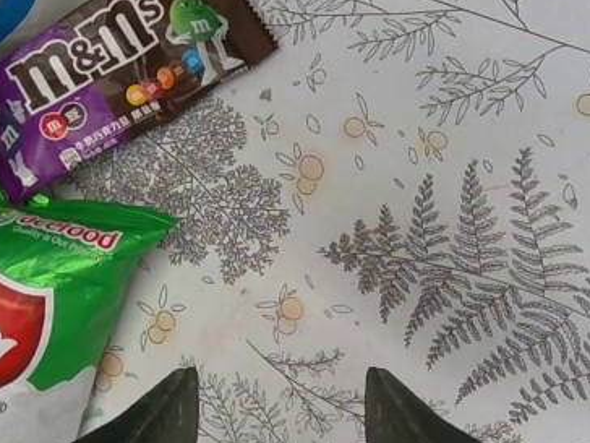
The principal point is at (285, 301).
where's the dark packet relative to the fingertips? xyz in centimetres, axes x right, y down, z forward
(-5.6, -12.6, 11.9)
